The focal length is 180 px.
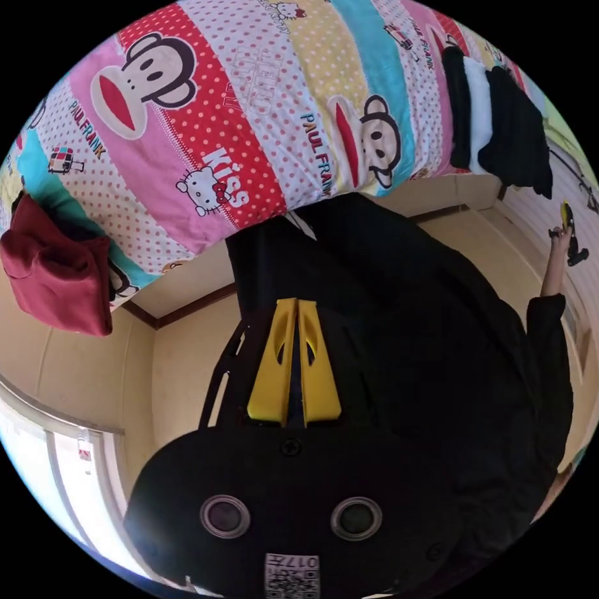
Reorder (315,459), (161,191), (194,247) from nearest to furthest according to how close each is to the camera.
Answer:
1. (315,459)
2. (161,191)
3. (194,247)

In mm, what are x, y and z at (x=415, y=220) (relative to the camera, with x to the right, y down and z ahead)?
(859, -596, 1123)

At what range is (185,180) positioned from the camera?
8.49 inches

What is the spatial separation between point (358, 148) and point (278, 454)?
1.304 feet

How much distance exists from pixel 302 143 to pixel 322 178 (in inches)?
2.94

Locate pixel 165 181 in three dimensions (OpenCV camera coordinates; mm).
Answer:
(-210, -187, 202)

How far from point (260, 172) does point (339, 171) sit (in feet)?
0.467

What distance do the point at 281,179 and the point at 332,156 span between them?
0.099 m

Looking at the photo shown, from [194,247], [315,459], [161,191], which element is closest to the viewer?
[315,459]

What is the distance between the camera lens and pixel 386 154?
26.7 cm

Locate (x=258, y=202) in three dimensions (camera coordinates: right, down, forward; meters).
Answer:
(-0.071, -0.168, 0.285)

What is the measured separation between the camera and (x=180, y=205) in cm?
24.0

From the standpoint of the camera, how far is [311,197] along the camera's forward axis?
12.47 inches

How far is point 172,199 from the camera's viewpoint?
228 mm

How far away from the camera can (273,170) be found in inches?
9.83

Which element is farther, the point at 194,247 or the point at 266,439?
the point at 194,247

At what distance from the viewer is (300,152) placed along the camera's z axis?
0.779ft

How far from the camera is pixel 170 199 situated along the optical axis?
0.739 feet

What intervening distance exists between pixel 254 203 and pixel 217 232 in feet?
0.301

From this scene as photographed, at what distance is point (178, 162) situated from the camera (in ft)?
0.629

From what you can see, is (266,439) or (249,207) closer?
(266,439)

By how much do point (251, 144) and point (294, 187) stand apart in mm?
105
